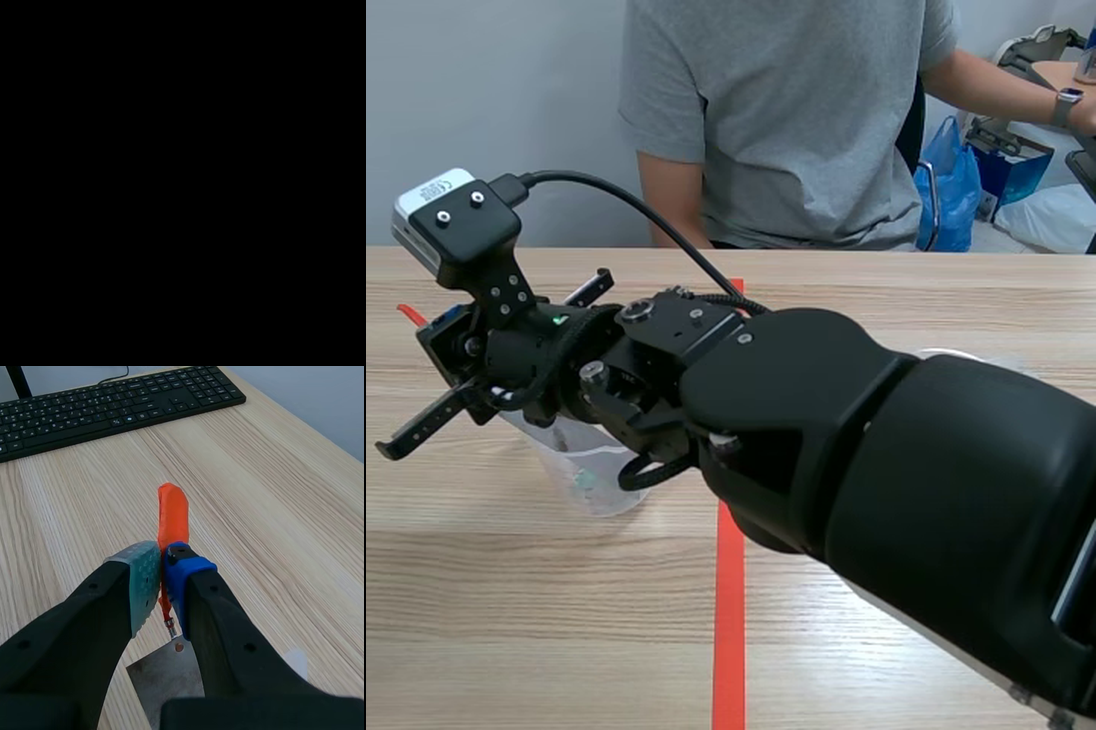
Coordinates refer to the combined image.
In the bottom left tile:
Please determine how far apart pixel (313, 530) and pixel (132, 400) are.
Options: 6 inches | 27 inches | 13 inches | 59 inches
=> 13 inches
Checking: how far is pixel (132, 400) from my camera right now?
Options: 17 inches | 9 inches
=> 17 inches
Answer this for the image: pixel (19, 587) closer to the camera than pixel (36, 467)?
Options: Yes | No
=> Yes
Need the farther of pixel (313, 530) and pixel (177, 473) from the camera.
Options: pixel (313, 530) | pixel (177, 473)
=> pixel (177, 473)
how far is pixel (263, 569) from pixel (177, 473) in real life
Options: 6 inches | 2 inches | 1 inch | 3 inches
=> 6 inches
I'd like to know the distance between pixel (43, 514) and pixel (36, 467).
Options: 16 inches | 10 inches | 3 inches | 6 inches
=> 3 inches
Give the depth of pixel (263, 569) relative to the camera.
Options: 11 inches | 7 inches | 19 inches
=> 11 inches
